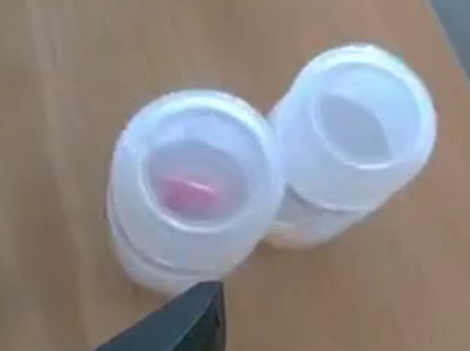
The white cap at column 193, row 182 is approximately 1.2 in in width.
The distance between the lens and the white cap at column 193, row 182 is 4.5 in.
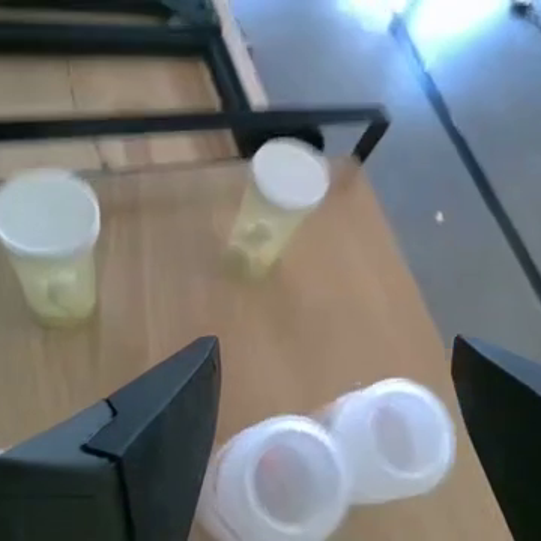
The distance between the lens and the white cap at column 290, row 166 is 6.4 in.
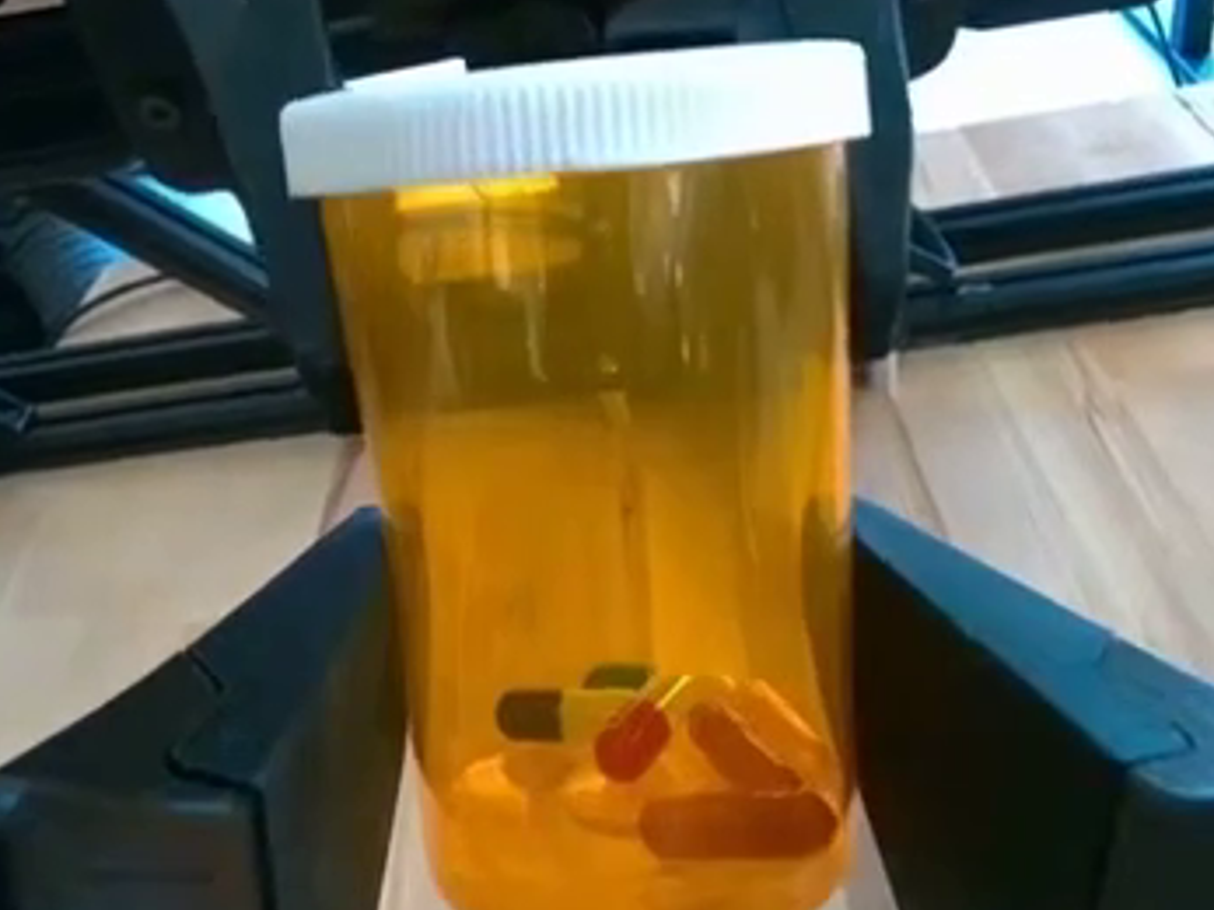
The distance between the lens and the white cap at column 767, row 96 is 3.2 in.
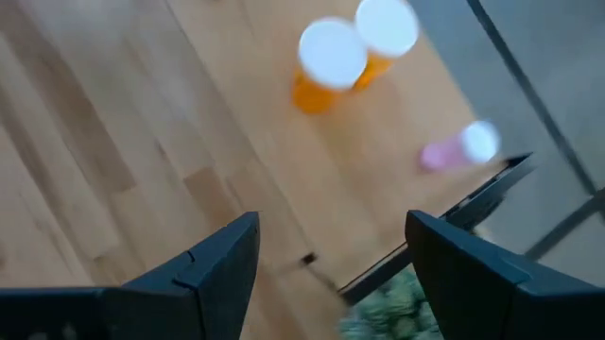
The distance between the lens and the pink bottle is 8.8 in.
